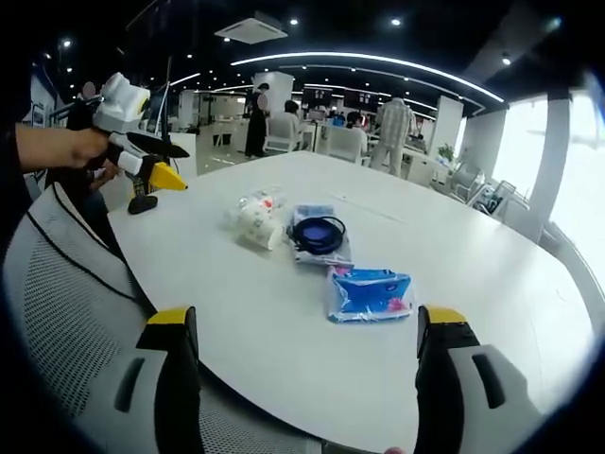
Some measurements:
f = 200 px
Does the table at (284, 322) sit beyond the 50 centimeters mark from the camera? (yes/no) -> No.
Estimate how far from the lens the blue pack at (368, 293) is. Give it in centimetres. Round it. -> Roughly 26 centimeters.
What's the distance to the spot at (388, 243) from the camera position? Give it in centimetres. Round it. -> Roughly 44 centimeters.
